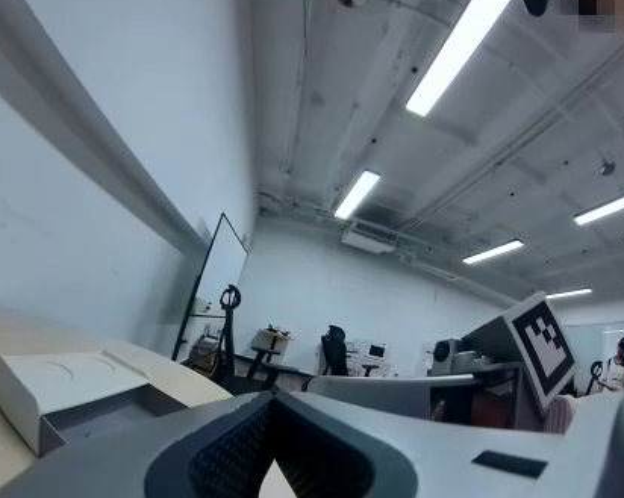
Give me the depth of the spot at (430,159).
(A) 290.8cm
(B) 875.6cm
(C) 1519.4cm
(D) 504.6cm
(A)
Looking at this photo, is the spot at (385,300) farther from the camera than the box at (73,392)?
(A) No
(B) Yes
(B)
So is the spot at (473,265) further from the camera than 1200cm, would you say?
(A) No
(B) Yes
(A)
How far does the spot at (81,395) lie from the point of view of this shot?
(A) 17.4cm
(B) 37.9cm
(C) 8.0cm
(A)
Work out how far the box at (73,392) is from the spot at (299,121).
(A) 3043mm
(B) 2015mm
(A)
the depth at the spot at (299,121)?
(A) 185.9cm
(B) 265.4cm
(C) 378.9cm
(B)
